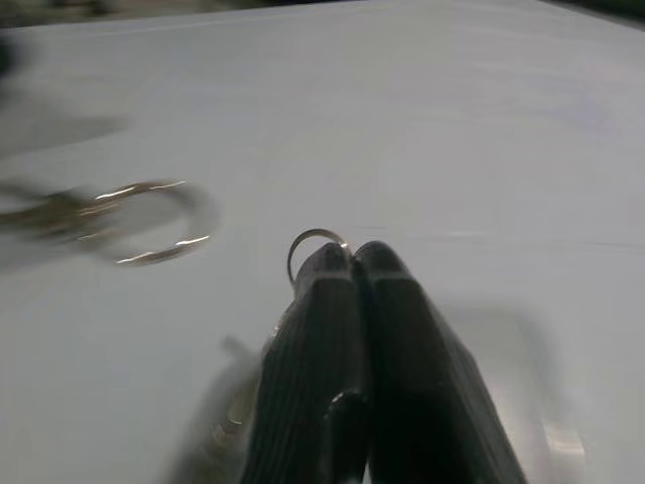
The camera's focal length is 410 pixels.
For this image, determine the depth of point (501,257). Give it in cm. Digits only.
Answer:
16.2
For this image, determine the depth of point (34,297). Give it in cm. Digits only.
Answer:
12.6
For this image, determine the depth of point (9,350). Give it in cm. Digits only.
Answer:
11.4
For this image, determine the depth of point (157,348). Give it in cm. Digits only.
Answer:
11.8
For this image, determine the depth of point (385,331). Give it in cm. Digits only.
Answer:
6.5
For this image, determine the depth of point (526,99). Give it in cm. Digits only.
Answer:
28.2
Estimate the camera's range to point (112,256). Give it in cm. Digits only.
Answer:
13.9
